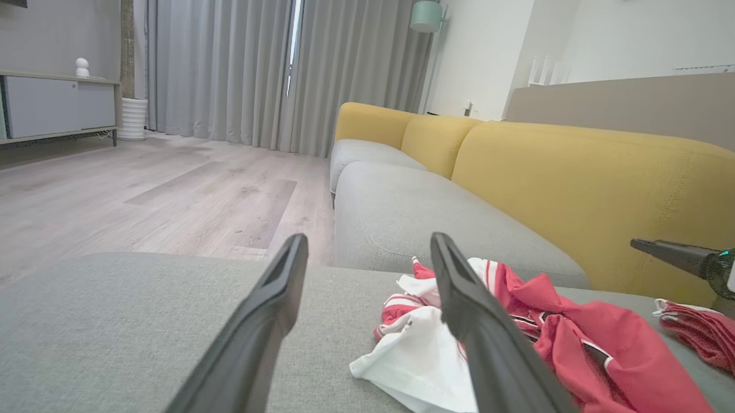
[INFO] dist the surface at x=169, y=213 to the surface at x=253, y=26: 2.62 m
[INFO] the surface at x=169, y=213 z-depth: 1.40 m
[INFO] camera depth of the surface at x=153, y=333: 0.26 m
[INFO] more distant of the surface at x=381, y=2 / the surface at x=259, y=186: the surface at x=381, y=2
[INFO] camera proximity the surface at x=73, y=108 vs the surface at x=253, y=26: the surface at x=73, y=108
